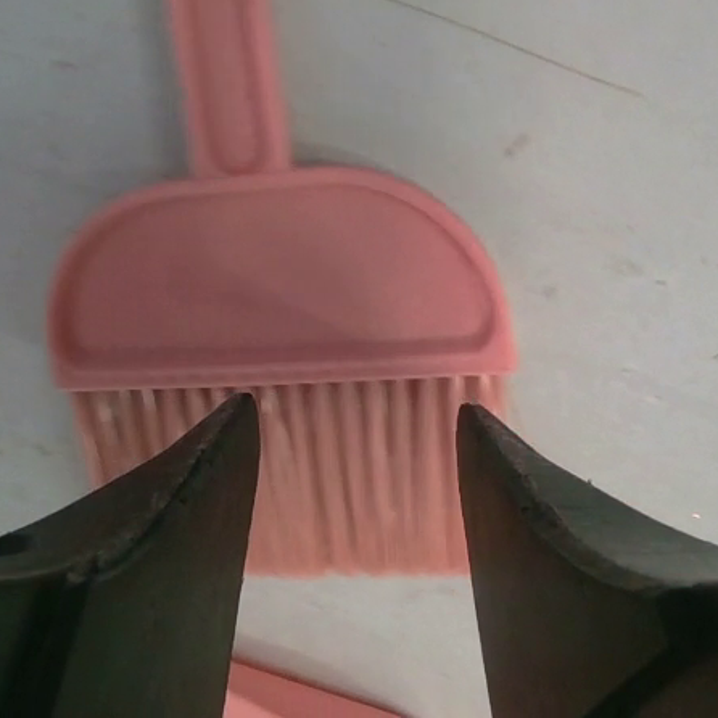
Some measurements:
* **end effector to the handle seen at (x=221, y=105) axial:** 6.2 cm.
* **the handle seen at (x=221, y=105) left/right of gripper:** Left.
